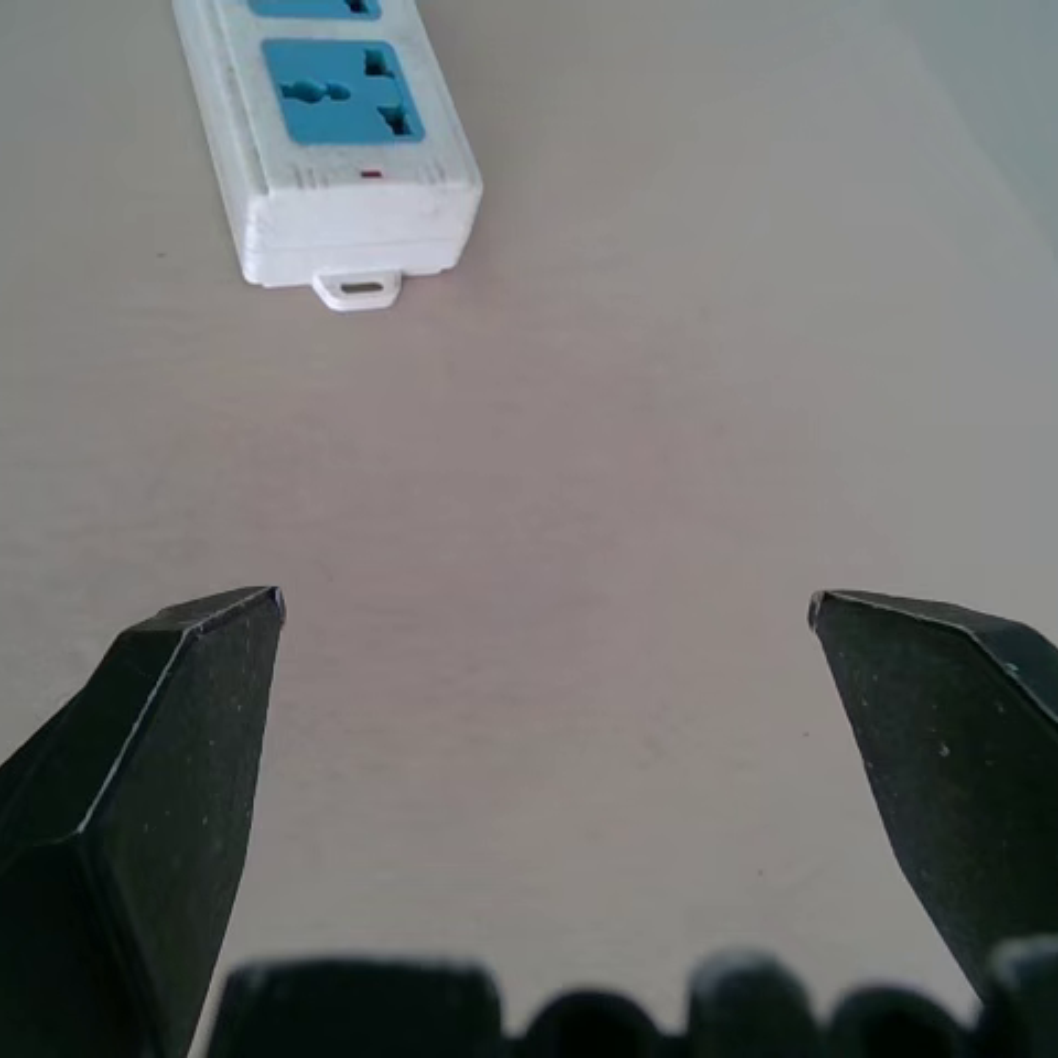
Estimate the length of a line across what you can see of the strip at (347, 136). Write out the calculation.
True span ≈ 6.4 cm
Edge pixels: (219, 170), (455, 108)
Span in pixels = √((455 - 219)² + (170 - 108)²) = 244 px
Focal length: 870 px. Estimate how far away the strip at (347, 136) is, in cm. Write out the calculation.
Distance = focal length · true span / span in pixels = 870 · 6.4 / 244 = 22.8 cm
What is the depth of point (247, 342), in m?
0.228
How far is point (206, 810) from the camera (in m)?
0.077
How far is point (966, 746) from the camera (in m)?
0.075
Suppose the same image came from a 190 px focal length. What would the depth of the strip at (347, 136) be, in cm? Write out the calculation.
Distance = focal length · true span / span in pixels = 190 · 6.4 / 244 = 5.0 cm
